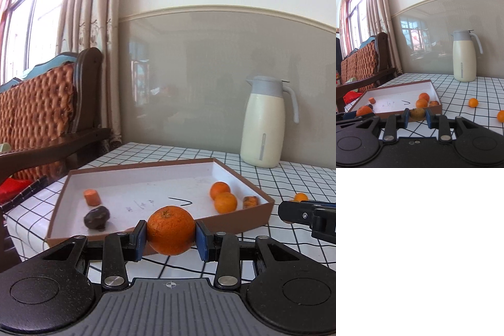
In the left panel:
In terms of distance from the camera, by what margin does the cream thermos jug near (266, 124) exceed the dark fruit near (96, 217)? Measure in cm. 23.0
Out of the carrot chunk near (92, 197) and the brown box near (236, 223), which is closer in? brown box
Estimate depth: the spot at (248, 223). Measure in cm. 26.6
Estimate how far from the lens the spot at (297, 250) is. Measure in cm. 22.0
Give the depth of the spot at (122, 253) relative to the camera. Measure in cm. 7.9
Give me the depth of the spot at (168, 45). Measure in cm. 62.6
